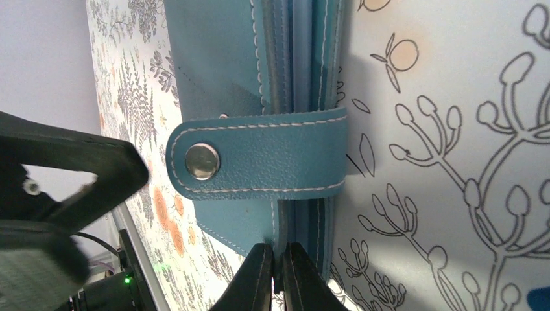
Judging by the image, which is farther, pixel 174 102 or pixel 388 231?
pixel 174 102

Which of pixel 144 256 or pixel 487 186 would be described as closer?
pixel 487 186

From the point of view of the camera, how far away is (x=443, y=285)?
6.4 centimetres

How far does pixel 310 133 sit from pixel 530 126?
4.1 cm

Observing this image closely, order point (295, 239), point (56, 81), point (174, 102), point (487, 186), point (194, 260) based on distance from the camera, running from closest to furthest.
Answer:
point (487, 186) → point (295, 239) → point (174, 102) → point (194, 260) → point (56, 81)

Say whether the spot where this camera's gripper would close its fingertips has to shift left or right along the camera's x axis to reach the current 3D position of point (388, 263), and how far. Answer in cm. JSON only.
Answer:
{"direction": "right", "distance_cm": 2.8}

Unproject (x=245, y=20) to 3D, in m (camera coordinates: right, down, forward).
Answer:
(-0.008, -0.036, 0.073)

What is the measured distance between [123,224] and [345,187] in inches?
18.56

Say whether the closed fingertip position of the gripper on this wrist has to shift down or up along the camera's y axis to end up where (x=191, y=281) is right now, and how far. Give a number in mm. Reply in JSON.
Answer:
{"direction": "down", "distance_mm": 64}

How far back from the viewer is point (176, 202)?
220 mm

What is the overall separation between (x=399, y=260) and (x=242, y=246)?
5.5 cm

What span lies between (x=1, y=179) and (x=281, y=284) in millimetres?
107

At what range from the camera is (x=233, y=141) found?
72mm

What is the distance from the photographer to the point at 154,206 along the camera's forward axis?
0.921 feet

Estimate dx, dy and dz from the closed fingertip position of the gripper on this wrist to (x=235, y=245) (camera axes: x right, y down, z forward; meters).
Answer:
(-0.018, 0.000, 0.013)

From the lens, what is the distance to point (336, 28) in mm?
73

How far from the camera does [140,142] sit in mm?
283

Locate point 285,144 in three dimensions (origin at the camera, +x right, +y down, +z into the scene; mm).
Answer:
(2, -3, 69)

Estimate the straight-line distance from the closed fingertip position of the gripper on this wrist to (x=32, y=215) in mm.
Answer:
97

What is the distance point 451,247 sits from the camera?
6.2 cm

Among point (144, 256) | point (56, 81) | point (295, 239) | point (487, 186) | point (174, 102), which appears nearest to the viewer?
point (487, 186)

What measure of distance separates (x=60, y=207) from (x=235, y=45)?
3.40 inches

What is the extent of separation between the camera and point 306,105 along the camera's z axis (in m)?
0.079

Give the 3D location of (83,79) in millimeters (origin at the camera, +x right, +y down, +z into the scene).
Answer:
(-348, -143, 499)

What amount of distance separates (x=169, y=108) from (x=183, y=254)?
117 mm

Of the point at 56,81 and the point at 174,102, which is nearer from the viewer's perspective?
the point at 174,102

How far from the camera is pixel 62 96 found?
49.2 centimetres
